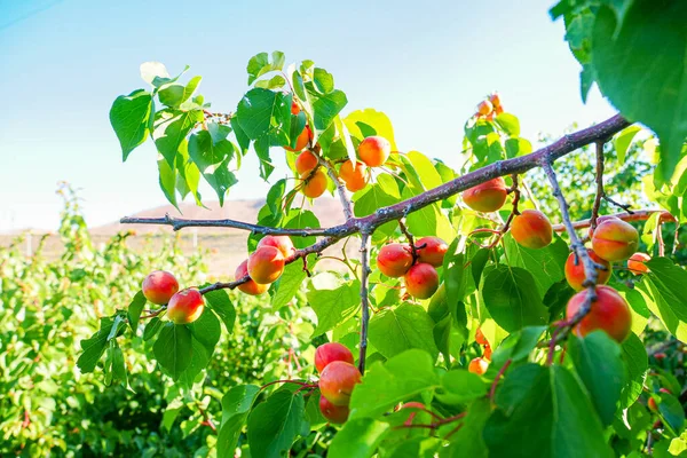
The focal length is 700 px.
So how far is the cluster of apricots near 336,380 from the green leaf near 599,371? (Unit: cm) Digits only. 26.4
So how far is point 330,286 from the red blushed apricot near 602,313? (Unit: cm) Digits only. 46.3
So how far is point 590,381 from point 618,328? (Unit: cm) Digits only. 7.3
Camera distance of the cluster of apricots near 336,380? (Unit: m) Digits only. 0.664
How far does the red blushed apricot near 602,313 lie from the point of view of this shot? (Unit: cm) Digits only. 52.7
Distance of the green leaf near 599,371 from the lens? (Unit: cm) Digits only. 47.7
